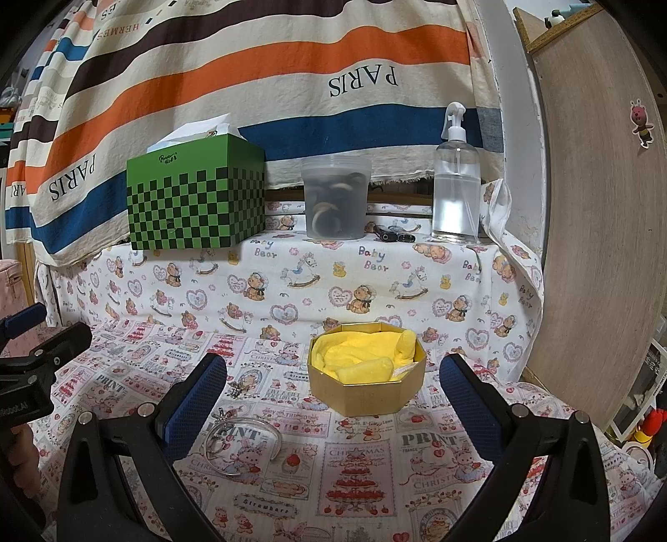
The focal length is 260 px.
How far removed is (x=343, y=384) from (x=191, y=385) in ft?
0.501

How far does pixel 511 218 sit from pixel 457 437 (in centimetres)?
34.8

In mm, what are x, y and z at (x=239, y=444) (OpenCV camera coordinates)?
(-79, 138, 173)

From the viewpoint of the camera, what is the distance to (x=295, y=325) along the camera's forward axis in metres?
0.325

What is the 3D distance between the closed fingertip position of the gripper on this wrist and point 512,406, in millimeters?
89

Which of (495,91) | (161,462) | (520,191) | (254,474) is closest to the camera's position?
(161,462)

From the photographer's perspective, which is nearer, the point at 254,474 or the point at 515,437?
the point at 515,437

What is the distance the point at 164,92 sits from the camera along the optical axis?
0.868 feet

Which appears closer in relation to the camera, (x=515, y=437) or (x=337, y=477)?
(x=515, y=437)

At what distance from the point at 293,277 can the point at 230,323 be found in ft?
0.387

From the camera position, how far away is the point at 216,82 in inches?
11.33

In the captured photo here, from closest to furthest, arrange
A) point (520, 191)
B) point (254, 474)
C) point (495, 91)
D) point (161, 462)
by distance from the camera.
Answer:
point (161, 462) < point (254, 474) < point (495, 91) < point (520, 191)

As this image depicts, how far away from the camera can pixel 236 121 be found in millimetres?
324

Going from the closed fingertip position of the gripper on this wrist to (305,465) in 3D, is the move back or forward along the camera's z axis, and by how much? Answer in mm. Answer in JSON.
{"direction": "forward", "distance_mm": 31}

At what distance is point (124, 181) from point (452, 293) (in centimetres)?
51.8

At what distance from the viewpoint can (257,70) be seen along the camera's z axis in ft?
0.923

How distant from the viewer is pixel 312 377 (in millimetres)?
239

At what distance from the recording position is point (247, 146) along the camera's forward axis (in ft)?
0.942

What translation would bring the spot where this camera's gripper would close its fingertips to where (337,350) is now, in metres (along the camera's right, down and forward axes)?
(0.004, 0.044, 0.158)

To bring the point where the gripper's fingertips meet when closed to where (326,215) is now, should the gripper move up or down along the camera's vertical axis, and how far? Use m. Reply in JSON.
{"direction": "up", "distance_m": 0.116}

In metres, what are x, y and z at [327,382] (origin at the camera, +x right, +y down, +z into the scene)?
(-0.005, 0.093, 0.220)

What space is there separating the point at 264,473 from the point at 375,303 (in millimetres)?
226

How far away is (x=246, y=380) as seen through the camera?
261 millimetres

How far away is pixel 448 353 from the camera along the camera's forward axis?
1.028ft

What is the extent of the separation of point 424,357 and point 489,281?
0.134 metres

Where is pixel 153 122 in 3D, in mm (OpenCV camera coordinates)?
(-293, -257, 278)

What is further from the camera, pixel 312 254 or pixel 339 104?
pixel 339 104
